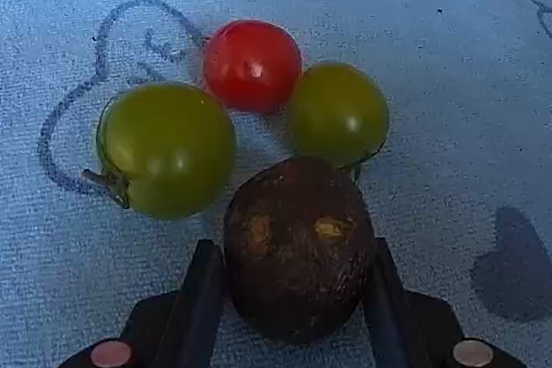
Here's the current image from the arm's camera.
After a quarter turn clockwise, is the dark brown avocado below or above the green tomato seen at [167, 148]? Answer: below
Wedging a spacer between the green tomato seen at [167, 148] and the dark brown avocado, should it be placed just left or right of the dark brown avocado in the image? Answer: left
